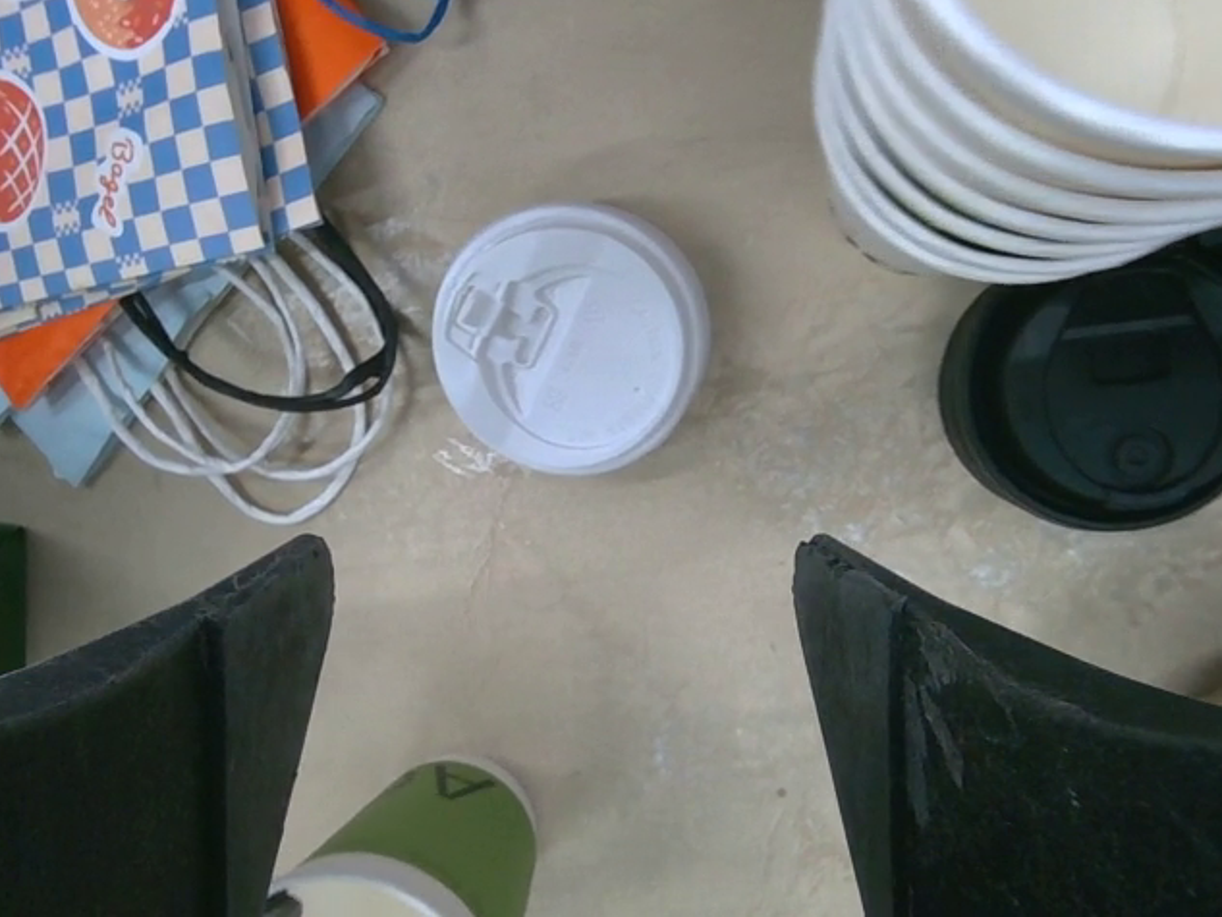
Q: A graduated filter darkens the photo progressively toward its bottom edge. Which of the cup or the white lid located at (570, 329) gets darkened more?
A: the cup
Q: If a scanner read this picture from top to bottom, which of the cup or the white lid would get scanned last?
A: the cup
